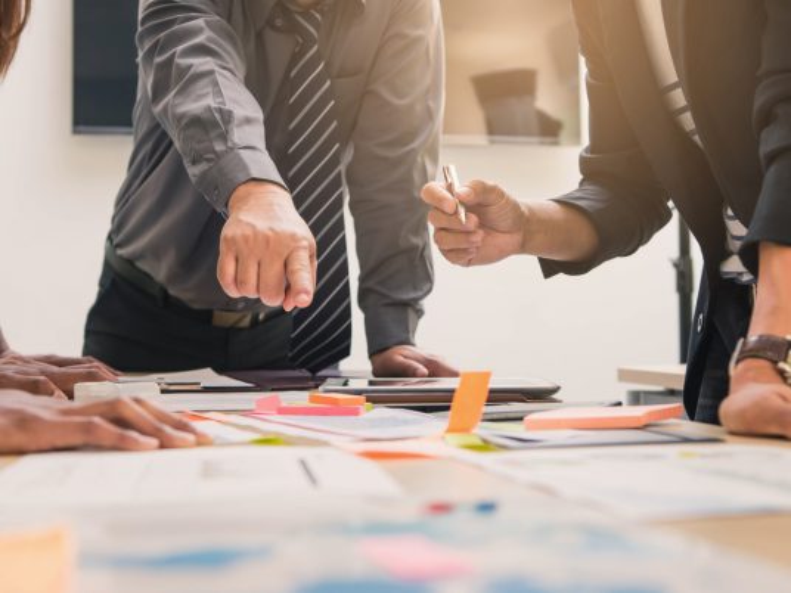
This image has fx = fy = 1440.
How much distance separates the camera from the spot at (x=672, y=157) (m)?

about 1.596 m

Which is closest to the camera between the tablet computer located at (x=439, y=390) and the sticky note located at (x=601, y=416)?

the sticky note

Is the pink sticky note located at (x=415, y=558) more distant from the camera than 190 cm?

nope

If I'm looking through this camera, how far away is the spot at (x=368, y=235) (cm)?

about 207.8 cm

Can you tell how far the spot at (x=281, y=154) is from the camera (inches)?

about 76.7 in

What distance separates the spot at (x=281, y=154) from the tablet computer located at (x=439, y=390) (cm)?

about 61.2 cm

